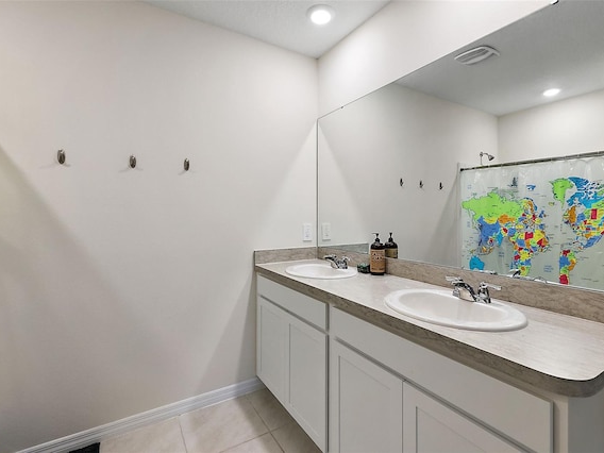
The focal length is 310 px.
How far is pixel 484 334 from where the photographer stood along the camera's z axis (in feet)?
2.87

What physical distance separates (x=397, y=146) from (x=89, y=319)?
1.96 meters

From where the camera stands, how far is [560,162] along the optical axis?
1.10 m

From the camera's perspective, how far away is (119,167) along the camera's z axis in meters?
1.73

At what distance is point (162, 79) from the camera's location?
184 cm

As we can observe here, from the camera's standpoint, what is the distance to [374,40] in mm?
1853

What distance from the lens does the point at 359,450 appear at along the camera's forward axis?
120cm

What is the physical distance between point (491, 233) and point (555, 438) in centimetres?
86

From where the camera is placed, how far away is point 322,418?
55.5 inches

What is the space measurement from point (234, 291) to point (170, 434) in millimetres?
843

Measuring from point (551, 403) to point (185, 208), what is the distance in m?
1.85

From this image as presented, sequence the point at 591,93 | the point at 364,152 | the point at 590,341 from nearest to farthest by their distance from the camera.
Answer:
the point at 590,341 < the point at 591,93 < the point at 364,152

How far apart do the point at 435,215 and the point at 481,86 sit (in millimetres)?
634

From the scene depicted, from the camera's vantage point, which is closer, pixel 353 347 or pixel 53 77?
pixel 353 347

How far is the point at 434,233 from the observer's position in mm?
1593

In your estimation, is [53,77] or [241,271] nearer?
[53,77]

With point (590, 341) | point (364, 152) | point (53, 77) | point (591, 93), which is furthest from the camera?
point (364, 152)

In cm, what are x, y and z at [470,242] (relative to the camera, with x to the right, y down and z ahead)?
(80, 8, 142)

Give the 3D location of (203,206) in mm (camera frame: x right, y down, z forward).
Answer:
(-617, -124, 1960)

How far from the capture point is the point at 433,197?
160cm

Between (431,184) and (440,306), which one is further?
(431,184)

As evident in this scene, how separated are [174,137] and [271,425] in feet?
5.87

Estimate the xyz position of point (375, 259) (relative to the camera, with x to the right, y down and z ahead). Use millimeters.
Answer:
(431, 194, 1765)
